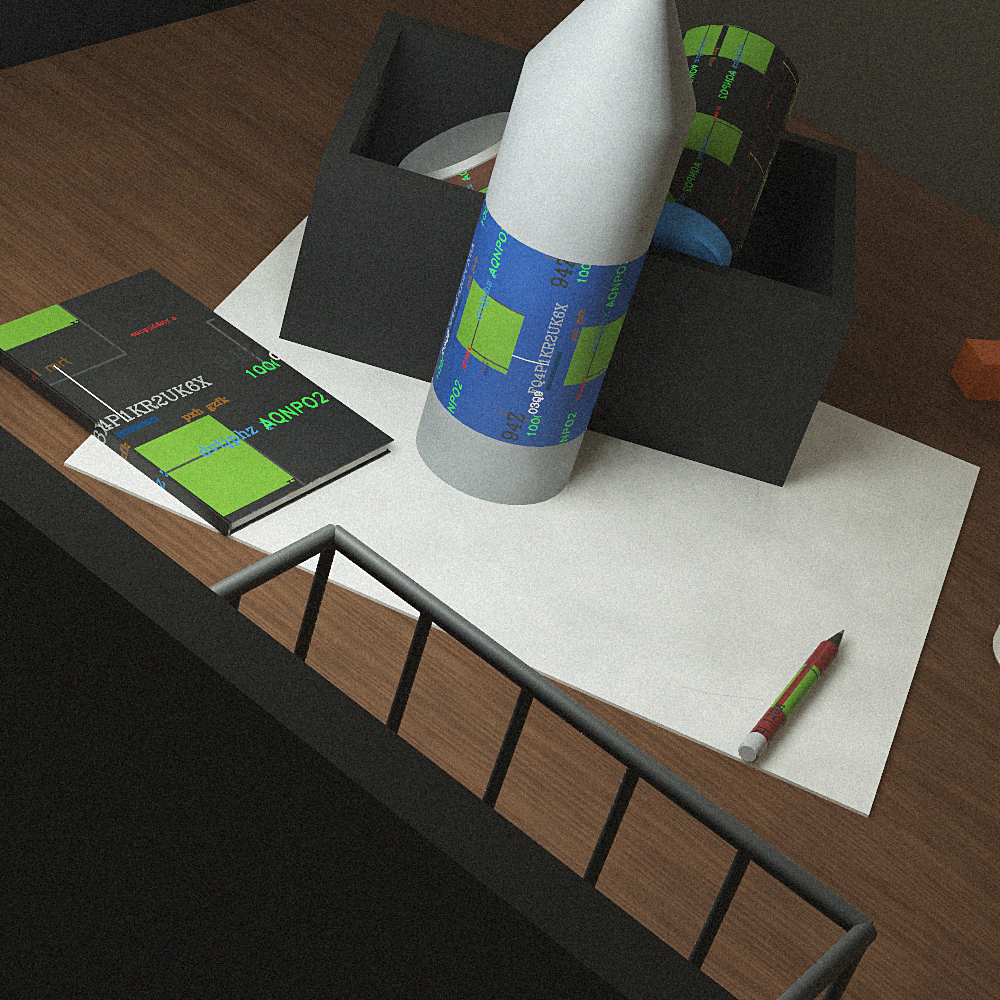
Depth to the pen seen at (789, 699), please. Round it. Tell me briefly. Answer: Estimated at 1.1 m.
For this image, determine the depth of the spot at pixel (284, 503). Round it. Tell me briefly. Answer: Looks like 1.2 m.
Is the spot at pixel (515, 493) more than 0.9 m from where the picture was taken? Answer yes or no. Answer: Yes.
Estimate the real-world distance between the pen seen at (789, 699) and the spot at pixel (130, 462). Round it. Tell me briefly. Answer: 0.4 m or so.
